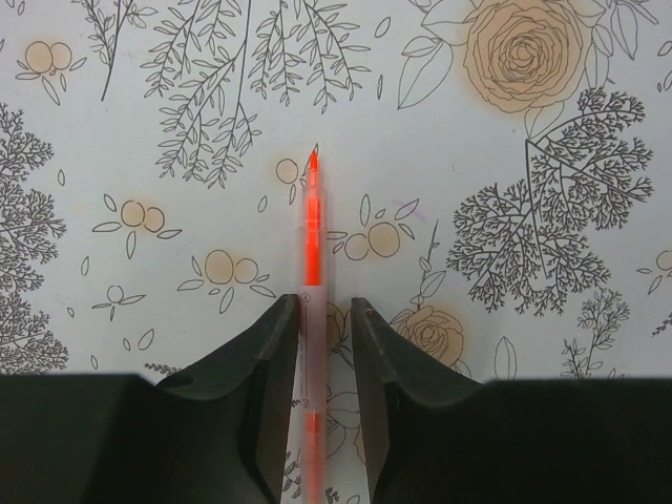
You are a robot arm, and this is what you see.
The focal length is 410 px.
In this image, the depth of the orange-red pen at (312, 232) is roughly 0.148 m.
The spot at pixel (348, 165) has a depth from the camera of 0.144 m.
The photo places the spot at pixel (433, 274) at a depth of 0.150 m.
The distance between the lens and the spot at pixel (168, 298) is 0.154 m.
